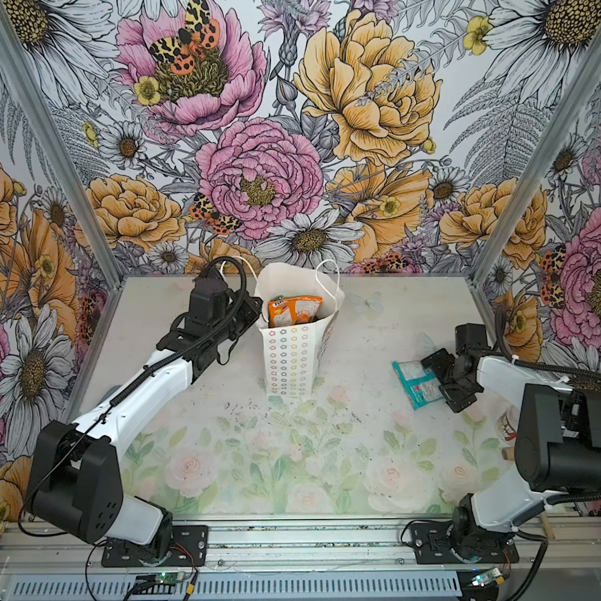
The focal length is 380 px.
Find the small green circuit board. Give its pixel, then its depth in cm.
(172, 578), 71.9 cm
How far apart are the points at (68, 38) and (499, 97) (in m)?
0.94
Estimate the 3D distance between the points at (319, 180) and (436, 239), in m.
0.43
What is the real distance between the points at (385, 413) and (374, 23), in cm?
85.3
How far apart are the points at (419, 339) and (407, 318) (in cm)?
10.7
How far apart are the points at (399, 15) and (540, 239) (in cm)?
63.6
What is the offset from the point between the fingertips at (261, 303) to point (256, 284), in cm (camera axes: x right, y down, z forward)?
-1.0, -4.3, 0.5
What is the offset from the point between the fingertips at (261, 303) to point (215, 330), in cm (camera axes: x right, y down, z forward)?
-5.9, 4.7, -24.2
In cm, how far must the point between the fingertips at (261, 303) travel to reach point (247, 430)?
31.4
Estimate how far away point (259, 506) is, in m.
0.80
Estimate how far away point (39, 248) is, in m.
0.89
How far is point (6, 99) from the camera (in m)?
0.79
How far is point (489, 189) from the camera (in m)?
1.04
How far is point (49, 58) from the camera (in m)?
0.80
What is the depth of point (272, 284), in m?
0.94
